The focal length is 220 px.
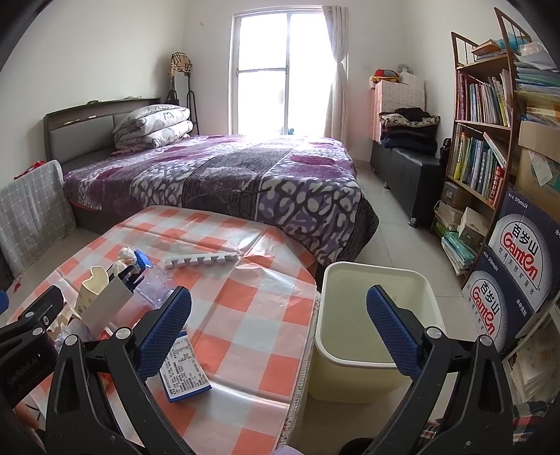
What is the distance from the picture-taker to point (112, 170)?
2.836 feet

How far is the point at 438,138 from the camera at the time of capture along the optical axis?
4.338 feet

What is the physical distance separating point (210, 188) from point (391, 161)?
1454 millimetres

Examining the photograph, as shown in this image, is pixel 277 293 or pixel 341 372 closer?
pixel 341 372

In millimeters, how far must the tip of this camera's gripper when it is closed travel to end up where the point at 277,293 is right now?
233

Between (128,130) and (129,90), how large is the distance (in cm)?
71.1

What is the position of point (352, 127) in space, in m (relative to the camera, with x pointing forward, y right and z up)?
(2.213, 0.837, 1.169)

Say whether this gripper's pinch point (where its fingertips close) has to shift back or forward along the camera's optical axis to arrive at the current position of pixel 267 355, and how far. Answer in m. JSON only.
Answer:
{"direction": "forward", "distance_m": 0.118}

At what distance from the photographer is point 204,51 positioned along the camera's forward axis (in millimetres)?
2040

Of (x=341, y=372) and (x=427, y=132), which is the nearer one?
(x=341, y=372)

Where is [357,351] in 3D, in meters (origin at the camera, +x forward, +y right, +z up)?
(0.446, 0.190, -0.302)

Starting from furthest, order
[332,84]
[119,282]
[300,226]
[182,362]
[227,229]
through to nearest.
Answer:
[332,84]
[300,226]
[227,229]
[119,282]
[182,362]

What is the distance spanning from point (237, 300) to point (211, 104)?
2.87 meters

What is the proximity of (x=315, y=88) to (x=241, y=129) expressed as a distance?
43.78 inches

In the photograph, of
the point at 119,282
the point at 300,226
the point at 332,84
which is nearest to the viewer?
the point at 119,282

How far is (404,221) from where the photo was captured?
1.20m

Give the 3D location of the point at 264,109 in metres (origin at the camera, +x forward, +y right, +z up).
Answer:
(2.461, -0.200, 1.522)

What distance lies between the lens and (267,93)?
2.34 metres

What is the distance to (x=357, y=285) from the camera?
427mm

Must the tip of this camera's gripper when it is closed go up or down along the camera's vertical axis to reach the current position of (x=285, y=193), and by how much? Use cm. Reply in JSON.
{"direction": "up", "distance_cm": 13.4}

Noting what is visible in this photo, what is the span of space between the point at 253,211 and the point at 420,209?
989 millimetres

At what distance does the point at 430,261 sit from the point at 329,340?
0.70 metres

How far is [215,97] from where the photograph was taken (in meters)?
2.37

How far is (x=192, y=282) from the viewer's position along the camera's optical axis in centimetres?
36.2

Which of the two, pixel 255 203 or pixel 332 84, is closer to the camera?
pixel 255 203

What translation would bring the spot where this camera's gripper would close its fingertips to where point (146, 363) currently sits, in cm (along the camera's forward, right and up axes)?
(-7.2, -5.0, -1.4)

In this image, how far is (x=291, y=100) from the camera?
2336 millimetres
